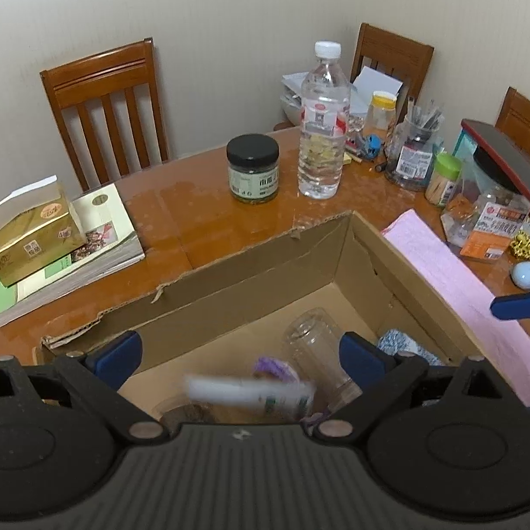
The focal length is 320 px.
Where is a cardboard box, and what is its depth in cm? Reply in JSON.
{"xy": [228, 312], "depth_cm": 29.7}
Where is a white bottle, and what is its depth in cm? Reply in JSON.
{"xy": [325, 85], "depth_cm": 33.8}
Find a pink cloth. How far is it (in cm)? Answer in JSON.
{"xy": [507, 347], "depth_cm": 27.6}
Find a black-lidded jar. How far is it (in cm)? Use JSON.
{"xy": [252, 154], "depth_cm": 40.1}
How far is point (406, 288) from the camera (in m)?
0.241
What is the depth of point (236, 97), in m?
1.169
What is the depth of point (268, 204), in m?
0.454
